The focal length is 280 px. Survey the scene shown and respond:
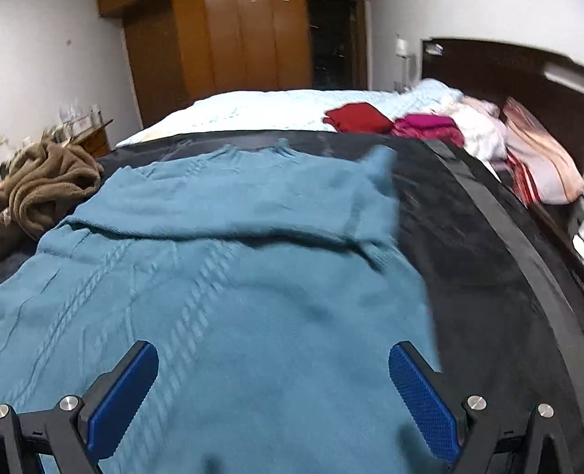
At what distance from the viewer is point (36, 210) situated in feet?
0.974

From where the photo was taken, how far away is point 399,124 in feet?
3.335

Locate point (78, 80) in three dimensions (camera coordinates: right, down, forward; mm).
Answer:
(-2296, -1822, 2077)

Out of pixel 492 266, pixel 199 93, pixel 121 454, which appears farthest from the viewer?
pixel 199 93

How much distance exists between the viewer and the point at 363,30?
3084 mm

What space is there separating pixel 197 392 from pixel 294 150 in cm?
38.0

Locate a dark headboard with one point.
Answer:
(512, 72)

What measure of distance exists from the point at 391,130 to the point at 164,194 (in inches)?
39.68

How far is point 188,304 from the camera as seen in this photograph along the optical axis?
0.199 metres

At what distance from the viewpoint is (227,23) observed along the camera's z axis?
2.506 metres

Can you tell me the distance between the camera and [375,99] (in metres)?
1.597

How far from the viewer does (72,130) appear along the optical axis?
190.9cm

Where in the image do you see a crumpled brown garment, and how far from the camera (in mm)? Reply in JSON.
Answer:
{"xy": [36, 196], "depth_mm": 296}

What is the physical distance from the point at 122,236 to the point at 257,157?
235 mm

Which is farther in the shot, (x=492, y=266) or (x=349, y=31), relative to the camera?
(x=349, y=31)

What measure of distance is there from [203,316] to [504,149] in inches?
56.37

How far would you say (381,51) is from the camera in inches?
113.77

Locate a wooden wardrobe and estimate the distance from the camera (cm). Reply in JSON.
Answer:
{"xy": [233, 40], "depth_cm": 265.3}

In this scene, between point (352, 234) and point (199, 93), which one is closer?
point (352, 234)

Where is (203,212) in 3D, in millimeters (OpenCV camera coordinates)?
(-93, -26, 286)
